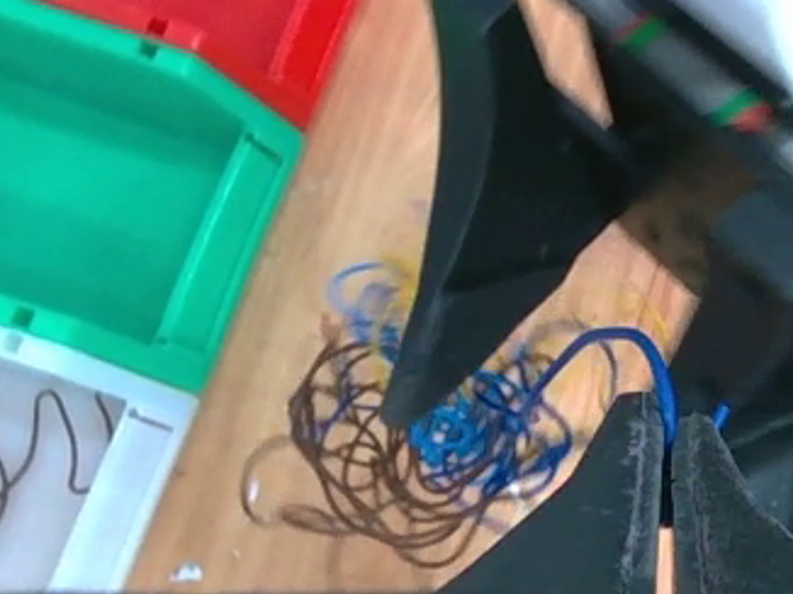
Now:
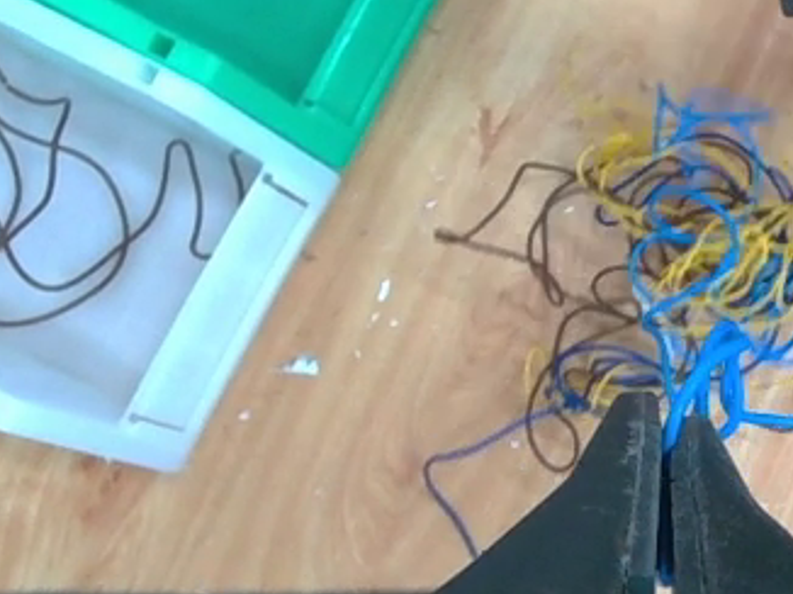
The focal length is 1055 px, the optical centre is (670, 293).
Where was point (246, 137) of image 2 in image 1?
[108, 380]
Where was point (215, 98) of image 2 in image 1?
[76, 353]
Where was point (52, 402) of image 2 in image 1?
out of view
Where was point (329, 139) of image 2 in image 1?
[185, 368]
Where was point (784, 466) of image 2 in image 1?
hidden
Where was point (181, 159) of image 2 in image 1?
[50, 407]
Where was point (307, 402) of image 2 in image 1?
out of view
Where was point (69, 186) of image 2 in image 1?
out of view
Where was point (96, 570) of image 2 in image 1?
out of view
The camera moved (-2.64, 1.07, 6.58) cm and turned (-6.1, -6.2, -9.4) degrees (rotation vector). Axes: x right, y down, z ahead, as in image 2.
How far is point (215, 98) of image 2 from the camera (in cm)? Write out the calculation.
Match in image 1: (76, 353)
Lens distortion: small
Corrected for the turn = (76, 353) rotated by (6.1, 6.2, 9.4) degrees = (223, 157)
Shift in y = 157 − 98 = 59 px
Pixels from centre = 157 − 293 = -136 px
Depth = (focal length × move down − pixels from centre × move ahead) / shift = (1055 × 1.07 − (-136) × 6.58) / 59 = (1128.85 − (-894.88)) / 59 = 2023.73 / 59 = 34.3 cm
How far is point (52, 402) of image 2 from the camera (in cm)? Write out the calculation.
Match in image 1: out of view, so can't triangulate
Depth ≈ 32.8 cm
